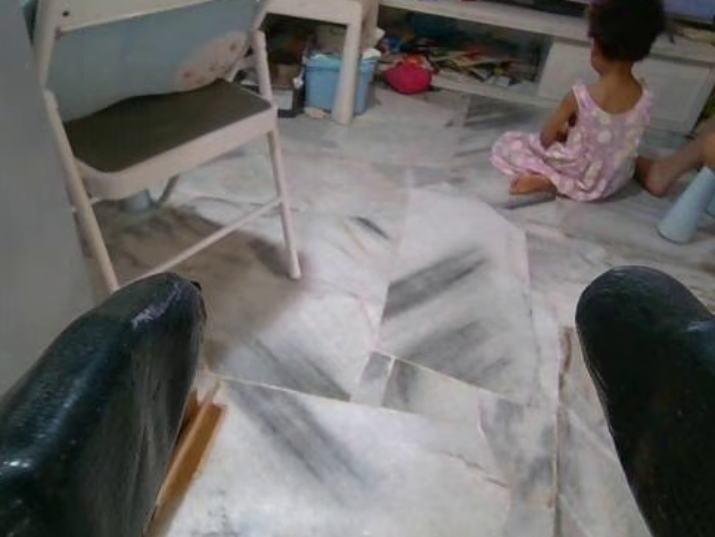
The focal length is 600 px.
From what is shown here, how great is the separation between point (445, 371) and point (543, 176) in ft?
2.666

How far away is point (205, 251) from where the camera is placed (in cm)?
129.9

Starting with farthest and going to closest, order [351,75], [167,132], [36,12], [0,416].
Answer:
[351,75], [167,132], [36,12], [0,416]

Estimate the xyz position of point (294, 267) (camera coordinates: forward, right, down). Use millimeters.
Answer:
(1248, -134, -2)

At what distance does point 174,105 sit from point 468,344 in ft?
2.281

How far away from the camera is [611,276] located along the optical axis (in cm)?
9.8

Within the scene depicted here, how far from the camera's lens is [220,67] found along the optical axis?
1.023 metres

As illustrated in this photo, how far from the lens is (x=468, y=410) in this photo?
3.440 feet

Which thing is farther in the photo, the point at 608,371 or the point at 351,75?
the point at 351,75

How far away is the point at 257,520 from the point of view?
0.848m

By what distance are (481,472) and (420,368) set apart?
0.225 m

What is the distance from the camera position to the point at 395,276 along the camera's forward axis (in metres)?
1.313

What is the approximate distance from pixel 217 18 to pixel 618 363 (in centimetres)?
94.6

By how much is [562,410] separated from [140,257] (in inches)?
35.18

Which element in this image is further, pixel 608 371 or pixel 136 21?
pixel 136 21

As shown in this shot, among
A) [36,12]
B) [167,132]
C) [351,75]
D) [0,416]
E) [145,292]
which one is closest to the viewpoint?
[0,416]

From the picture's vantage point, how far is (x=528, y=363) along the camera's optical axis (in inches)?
45.57

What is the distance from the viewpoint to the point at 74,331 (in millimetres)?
72

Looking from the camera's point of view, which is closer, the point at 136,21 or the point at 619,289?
the point at 619,289

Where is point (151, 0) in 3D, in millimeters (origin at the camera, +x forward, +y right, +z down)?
(765, -269, -349)

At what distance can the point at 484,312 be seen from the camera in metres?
1.258

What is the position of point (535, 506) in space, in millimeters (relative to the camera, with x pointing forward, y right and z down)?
(922, 274, 367)

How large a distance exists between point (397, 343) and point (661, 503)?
1.081 meters
